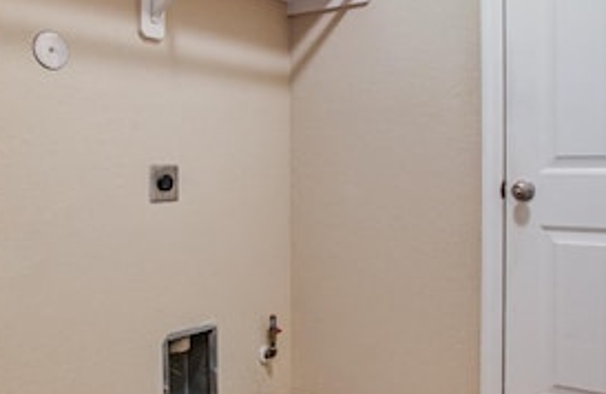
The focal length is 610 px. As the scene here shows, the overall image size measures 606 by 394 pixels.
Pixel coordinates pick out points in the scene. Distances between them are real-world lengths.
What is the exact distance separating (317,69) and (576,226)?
1.10 meters

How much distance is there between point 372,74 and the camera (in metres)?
2.20

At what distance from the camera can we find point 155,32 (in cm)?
185

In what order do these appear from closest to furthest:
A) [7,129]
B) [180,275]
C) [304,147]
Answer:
[7,129] < [180,275] < [304,147]

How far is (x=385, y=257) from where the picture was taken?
221 cm

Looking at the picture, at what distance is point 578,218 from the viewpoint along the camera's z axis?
183cm

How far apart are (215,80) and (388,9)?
67cm

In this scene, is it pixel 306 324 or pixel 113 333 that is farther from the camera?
pixel 306 324

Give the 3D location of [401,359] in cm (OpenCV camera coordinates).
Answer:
(36, 58, 220)

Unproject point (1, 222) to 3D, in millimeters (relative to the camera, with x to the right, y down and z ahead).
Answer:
(-745, 60, 1535)

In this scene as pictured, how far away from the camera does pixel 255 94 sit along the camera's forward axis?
7.41 ft

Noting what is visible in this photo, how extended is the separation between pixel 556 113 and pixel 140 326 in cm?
143

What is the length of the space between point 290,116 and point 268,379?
103 centimetres

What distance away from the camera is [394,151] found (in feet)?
7.13

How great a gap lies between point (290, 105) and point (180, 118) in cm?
57

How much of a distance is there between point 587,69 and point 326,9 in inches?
38.2

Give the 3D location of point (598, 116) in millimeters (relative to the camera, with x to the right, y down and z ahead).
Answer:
(886, -244, 1778)

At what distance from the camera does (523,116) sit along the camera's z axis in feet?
6.24

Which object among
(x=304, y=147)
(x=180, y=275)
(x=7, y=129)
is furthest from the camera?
(x=304, y=147)

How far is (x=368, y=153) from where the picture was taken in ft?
7.32

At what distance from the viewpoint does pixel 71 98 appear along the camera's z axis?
167 cm

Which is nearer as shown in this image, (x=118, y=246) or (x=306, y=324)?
(x=118, y=246)
